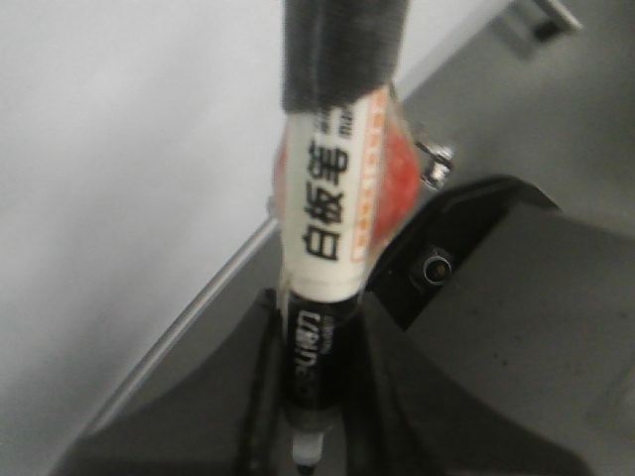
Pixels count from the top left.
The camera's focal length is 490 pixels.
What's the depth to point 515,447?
6.2 cm
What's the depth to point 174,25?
21.6 cm
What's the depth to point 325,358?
9.9 cm
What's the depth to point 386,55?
7.3 cm
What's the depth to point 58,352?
28.0 cm
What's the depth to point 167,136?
24.9 cm
